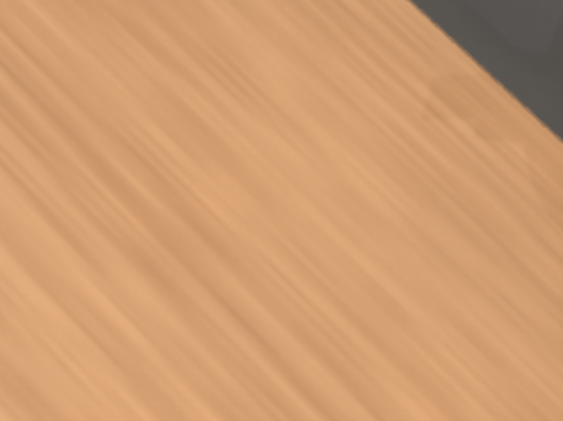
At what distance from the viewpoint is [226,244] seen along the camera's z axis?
27.8 centimetres

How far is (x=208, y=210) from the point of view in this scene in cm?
27.9

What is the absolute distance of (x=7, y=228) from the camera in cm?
27.2

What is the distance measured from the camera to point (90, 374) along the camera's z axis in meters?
0.265

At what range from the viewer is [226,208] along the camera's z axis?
0.919 ft

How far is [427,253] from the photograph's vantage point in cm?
28.3

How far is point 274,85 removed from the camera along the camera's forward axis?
290 millimetres
